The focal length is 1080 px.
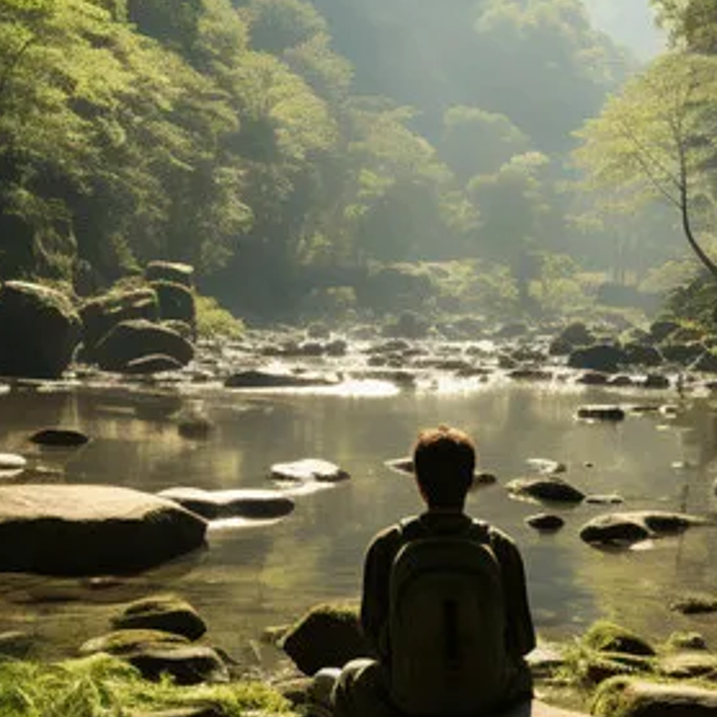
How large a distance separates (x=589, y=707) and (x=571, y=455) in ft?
38.2

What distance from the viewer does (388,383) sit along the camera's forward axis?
99.9ft

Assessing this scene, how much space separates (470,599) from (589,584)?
16.6 ft

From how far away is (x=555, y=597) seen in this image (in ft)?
27.3

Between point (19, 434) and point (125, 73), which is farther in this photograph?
point (125, 73)

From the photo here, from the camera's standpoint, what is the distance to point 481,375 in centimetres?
3305

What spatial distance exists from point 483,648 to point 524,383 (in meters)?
27.6

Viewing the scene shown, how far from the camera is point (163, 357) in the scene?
3162cm

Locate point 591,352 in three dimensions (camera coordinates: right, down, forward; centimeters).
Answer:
(804, -22, 3650)

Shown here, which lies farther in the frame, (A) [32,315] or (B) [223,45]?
(B) [223,45]

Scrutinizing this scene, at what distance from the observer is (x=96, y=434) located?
18.1 m

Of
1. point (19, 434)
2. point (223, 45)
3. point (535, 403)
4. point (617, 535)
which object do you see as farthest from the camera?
point (223, 45)

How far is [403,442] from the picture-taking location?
1771 centimetres

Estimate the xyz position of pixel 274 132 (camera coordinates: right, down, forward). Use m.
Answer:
(-5.06, -14.00, 67.52)

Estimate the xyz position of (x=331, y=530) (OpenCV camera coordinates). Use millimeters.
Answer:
(-247, 1708, 10888)

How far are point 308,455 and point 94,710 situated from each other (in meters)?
12.4

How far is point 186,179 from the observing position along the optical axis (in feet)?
175

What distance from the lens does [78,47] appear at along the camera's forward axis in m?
32.8

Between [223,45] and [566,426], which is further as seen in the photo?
[223,45]

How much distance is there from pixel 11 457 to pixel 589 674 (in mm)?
10130

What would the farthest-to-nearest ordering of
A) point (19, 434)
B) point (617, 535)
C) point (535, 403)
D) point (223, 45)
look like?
1. point (223, 45)
2. point (535, 403)
3. point (19, 434)
4. point (617, 535)

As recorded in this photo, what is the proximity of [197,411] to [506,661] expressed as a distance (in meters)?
18.7

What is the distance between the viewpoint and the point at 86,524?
29.4 feet
